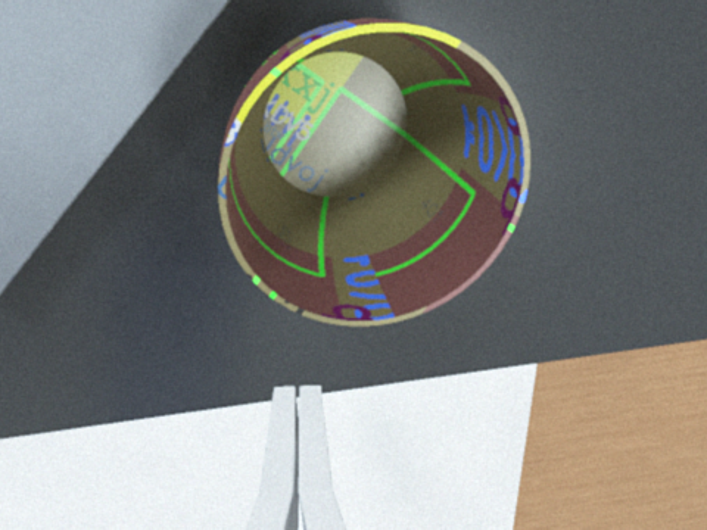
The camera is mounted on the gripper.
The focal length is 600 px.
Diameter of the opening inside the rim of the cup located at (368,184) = 2.5 inches
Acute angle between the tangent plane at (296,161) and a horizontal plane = 0°
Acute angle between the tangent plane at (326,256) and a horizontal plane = 78°
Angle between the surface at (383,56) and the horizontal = 67°
